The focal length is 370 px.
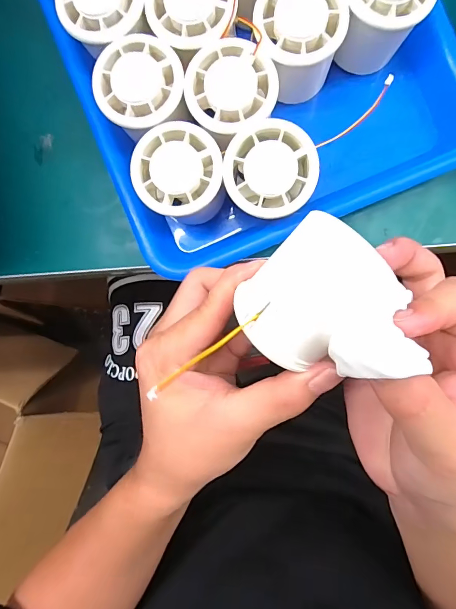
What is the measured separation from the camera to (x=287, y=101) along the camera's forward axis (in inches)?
10.49

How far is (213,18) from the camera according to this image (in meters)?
0.226

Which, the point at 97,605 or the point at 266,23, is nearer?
the point at 266,23

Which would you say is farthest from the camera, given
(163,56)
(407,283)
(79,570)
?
(79,570)

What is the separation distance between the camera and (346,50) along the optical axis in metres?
0.245

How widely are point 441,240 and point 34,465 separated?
700mm

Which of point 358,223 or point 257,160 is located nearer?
point 257,160

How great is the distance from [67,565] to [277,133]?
0.322 m

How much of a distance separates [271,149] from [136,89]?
0.093 metres

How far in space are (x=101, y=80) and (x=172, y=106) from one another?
0.157ft

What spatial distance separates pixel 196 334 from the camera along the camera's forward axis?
189 millimetres

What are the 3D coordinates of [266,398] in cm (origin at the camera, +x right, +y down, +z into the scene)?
(1.8, 4.5, 17.8)

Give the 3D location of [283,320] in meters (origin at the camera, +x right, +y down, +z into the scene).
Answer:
(0.024, 0.007, 0.163)

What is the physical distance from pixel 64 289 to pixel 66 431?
25.8cm

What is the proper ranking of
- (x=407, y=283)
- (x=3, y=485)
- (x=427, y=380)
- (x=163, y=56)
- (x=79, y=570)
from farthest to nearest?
(x=3, y=485), (x=79, y=570), (x=163, y=56), (x=407, y=283), (x=427, y=380)

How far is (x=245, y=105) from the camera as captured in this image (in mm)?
225

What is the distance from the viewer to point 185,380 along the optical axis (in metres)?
0.193

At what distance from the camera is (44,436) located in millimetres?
659

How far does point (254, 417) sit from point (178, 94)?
0.647 feet

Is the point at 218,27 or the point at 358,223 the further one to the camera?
the point at 358,223

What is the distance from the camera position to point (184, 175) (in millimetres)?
229

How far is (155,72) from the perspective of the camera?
8.99 inches

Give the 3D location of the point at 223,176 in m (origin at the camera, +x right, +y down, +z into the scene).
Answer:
(-0.002, -0.079, 0.228)
